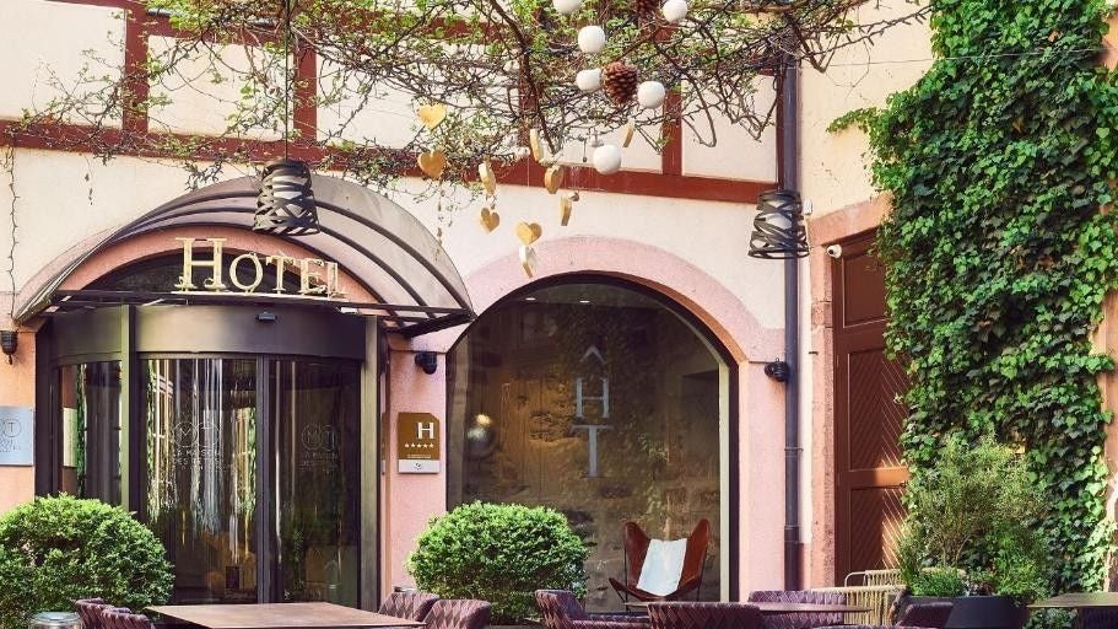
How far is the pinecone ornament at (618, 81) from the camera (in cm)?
374.8
